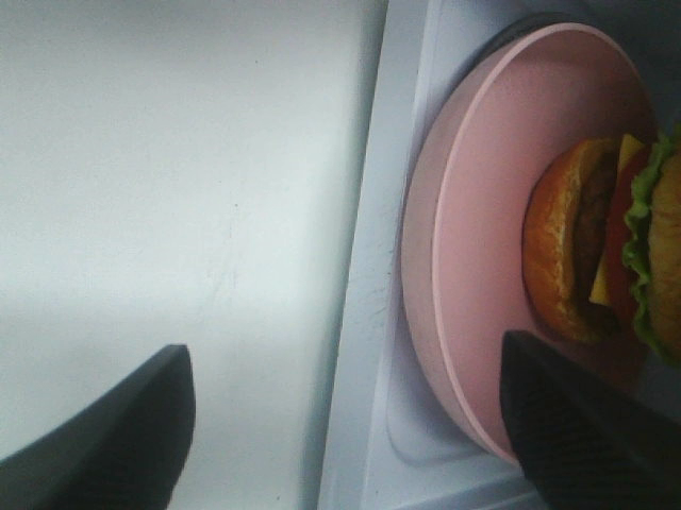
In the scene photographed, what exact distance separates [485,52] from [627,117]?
92mm

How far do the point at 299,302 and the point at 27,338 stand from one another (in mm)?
110

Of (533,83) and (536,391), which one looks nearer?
(536,391)

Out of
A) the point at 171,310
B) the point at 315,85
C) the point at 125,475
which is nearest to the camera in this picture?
the point at 125,475

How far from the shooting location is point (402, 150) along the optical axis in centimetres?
22.3

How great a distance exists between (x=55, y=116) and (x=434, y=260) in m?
0.141

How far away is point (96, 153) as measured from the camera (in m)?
0.191

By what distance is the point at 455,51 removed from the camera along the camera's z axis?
0.786 ft

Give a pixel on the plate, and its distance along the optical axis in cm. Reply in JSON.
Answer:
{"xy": [478, 266], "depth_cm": 25.8}

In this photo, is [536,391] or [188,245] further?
[188,245]

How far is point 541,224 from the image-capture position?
259mm

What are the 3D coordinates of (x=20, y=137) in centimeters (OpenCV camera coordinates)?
(-10.6, -3.3, 17.7)

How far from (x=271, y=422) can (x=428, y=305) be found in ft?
0.334

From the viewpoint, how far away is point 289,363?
249 mm

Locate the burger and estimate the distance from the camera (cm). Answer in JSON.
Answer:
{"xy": [607, 251], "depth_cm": 23.7}

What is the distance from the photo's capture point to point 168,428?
0.110 meters

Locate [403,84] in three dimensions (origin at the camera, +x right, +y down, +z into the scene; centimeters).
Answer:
(2.7, -6.5, 22.9)

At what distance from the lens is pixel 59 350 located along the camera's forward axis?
18.7 centimetres

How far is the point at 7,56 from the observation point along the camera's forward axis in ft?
0.573
